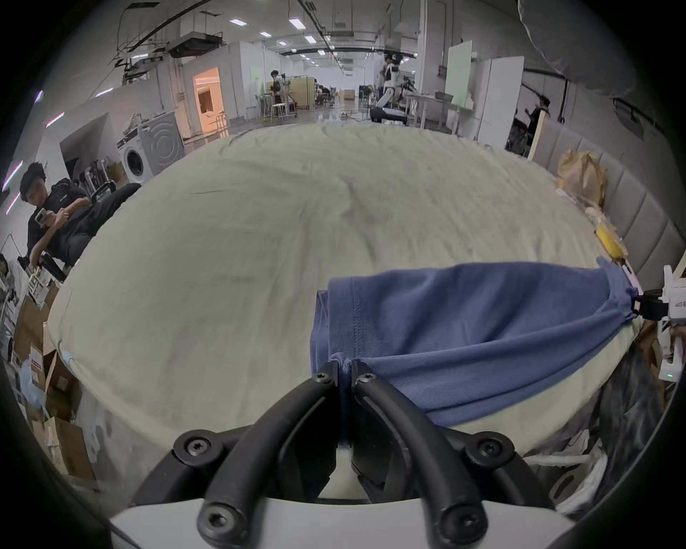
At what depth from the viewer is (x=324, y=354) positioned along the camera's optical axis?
0.128 meters

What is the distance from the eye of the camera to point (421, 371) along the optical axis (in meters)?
0.112

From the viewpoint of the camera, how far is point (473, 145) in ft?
2.226

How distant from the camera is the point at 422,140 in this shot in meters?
0.590

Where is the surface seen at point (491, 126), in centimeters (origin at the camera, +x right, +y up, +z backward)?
(222.9, 223.7, -196.5)

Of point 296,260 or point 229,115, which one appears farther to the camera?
point 229,115

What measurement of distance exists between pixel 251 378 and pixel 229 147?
78.9 cm

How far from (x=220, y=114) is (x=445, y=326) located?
7602mm

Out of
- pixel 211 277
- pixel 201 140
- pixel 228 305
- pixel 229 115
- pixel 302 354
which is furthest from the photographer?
pixel 229 115

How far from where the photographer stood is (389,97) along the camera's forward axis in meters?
2.743

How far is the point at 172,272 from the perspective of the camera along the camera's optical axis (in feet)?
0.612

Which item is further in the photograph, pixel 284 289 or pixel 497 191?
pixel 497 191

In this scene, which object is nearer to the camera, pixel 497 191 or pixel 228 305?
pixel 228 305

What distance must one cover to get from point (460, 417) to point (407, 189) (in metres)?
0.313

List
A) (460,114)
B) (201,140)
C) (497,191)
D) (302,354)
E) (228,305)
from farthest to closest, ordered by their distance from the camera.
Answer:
(201,140), (460,114), (497,191), (228,305), (302,354)

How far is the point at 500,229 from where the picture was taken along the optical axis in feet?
0.812

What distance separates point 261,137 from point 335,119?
422.6cm

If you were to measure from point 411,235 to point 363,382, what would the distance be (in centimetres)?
18.5

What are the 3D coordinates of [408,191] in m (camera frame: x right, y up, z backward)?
(0.105, 0.136, -0.300)

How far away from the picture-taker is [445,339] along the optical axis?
0.137 m

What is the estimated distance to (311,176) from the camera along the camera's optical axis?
1.087 ft

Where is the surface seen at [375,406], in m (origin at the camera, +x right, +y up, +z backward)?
(0.013, -0.052, -0.069)

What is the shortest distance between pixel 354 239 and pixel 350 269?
0.144 feet
